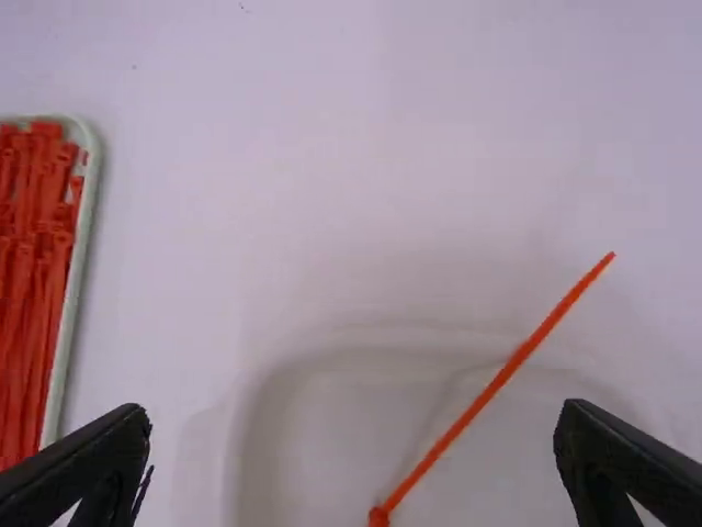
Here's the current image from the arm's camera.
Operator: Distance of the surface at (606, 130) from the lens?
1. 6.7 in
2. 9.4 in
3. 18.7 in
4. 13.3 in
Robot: 2
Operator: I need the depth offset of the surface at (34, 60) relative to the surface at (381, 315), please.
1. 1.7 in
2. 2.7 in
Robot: 2
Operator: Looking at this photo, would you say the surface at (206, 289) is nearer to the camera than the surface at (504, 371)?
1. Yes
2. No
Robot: 2
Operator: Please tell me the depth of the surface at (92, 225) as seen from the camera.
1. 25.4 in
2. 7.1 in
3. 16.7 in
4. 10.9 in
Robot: 4
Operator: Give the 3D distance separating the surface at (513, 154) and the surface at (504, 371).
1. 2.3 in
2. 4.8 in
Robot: 2
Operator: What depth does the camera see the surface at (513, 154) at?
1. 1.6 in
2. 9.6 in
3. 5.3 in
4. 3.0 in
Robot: 2
